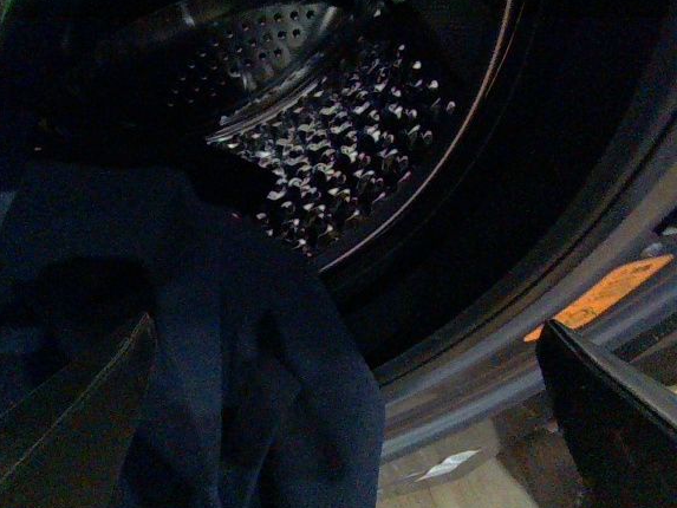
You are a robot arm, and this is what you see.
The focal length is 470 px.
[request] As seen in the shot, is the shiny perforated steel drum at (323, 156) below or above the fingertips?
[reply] In the shot, the shiny perforated steel drum at (323, 156) is above the fingertips.
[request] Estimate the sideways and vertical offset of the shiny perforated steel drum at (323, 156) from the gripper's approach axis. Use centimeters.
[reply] Move 1.8 centimetres to the right and 10.8 centimetres down.
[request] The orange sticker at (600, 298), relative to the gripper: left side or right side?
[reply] right
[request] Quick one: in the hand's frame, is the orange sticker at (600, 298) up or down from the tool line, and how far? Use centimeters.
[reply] For the arm to point straight at the orange sticker at (600, 298), its up/down shift in the tool frame is 6.6 centimetres down.
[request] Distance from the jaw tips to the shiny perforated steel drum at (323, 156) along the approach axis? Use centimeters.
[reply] 41.9 centimetres or so.
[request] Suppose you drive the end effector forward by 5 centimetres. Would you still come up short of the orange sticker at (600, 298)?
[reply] yes
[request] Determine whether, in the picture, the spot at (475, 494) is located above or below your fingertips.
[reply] In the picture, the spot at (475, 494) is below the fingertips.
